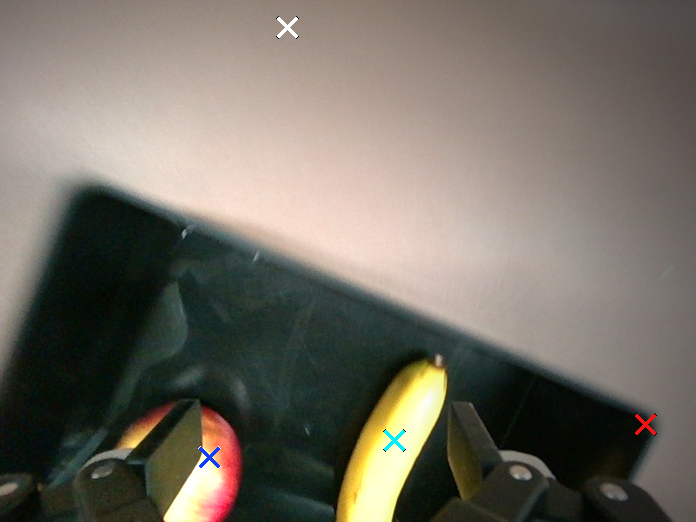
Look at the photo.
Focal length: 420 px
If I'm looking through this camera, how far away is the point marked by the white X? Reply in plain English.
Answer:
Its depth is about 27.5 cm.
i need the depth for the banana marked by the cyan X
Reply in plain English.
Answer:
Close to 27.3 cm.
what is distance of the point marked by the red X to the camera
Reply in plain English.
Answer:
26.9 cm or so.
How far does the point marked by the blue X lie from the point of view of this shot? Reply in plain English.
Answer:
Around 24.4 cm.
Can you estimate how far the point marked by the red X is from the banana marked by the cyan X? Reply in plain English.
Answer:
About 16.2 cm, straight-line.
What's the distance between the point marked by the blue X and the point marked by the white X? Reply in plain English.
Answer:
Around 27.3 cm, point to point.
